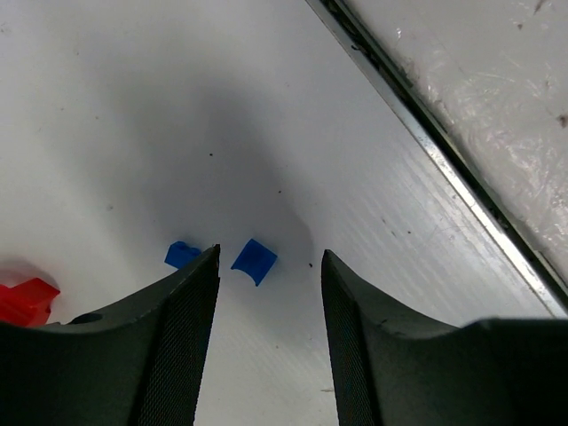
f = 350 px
Q1. distance from fingertips to the red block at x=24, y=302? (Unit: mm)
A1. 131 mm.

Q2. Along the approach axis only, how far from the fingertips to the tiny blue lego at x=255, y=261? (Unit: mm)
A2. 9 mm.

Q3. Determine the left-right offset of the tiny blue lego at x=255, y=261 from the fingertips. (Unit: mm)
A3. Left by 8 mm.

